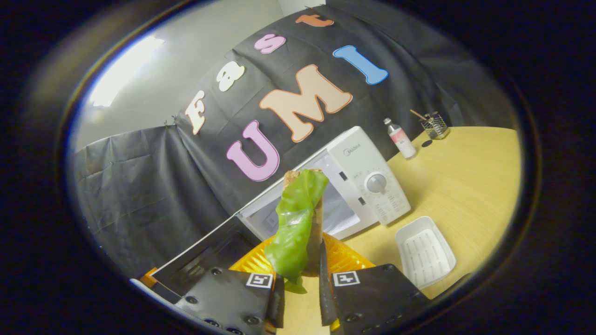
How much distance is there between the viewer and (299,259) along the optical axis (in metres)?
0.080

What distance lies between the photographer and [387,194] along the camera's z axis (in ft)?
0.838

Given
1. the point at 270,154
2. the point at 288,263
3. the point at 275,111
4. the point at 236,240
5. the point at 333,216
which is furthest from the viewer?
the point at 270,154

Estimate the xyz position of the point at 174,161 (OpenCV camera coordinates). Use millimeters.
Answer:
(-916, -78, 795)

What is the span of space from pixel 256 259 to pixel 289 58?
2.885 feet

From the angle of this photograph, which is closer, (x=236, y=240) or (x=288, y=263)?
(x=288, y=263)

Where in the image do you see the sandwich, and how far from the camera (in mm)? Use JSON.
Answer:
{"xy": [305, 223], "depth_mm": 96}

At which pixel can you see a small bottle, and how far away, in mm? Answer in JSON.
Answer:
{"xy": [401, 137], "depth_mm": 437}

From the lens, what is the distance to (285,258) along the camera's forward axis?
0.078 meters

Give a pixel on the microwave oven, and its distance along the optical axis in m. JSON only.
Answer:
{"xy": [368, 181], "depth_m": 0.263}

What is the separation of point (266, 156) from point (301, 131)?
22.7 centimetres

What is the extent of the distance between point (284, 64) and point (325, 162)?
67.9 cm

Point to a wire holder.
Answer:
(434, 124)

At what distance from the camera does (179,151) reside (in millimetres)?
870

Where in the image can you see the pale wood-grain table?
(466, 181)

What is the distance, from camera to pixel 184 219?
65.5 cm

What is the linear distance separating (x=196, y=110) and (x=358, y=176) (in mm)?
1166

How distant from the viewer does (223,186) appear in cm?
89.1

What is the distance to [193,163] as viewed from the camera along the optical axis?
3.030 feet

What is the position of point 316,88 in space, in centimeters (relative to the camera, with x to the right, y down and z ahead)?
(7.9, -42.6, 57.8)

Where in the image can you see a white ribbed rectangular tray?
[424, 251]

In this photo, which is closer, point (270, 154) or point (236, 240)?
point (236, 240)

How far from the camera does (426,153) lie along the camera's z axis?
0.381 meters
